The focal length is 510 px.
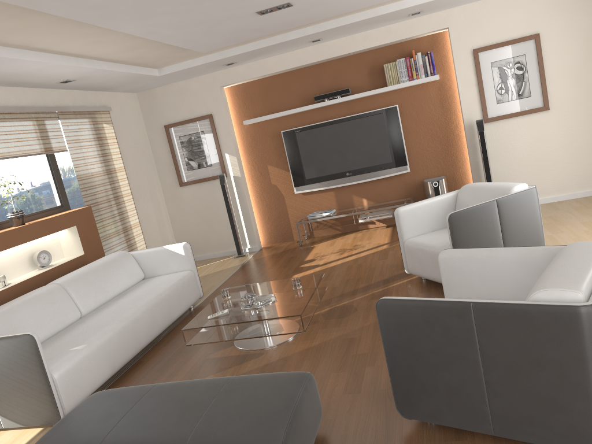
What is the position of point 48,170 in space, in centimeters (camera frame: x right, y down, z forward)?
(-271, -56, 562)

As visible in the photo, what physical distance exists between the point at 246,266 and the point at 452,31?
379cm

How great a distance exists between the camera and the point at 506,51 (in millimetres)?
6023

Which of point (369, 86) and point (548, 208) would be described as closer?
point (548, 208)

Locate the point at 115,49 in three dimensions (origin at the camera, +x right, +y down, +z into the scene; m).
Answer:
(-1.68, -1.61, 4.77)

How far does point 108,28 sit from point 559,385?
11.9 feet

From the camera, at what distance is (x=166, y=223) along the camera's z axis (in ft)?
24.2

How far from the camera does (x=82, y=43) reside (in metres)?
4.32

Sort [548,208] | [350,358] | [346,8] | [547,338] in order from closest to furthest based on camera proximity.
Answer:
[547,338], [350,358], [346,8], [548,208]

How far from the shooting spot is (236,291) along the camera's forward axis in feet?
14.3

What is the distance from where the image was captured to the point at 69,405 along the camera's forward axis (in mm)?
3257

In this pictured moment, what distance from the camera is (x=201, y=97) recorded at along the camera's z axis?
22.9 feet

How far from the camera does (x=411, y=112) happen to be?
6.66 meters

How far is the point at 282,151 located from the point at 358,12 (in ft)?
7.35

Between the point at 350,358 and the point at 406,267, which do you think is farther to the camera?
the point at 406,267

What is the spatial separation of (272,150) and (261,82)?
0.94 metres

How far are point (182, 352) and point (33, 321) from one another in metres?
1.14

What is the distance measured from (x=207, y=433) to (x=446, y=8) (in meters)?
5.58

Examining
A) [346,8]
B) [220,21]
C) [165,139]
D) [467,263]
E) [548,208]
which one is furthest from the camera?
[165,139]

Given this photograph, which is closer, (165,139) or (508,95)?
(508,95)

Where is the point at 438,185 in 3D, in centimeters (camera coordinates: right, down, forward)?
(179, -46, 644)

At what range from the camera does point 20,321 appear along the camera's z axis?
376cm

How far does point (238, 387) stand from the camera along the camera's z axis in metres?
2.49
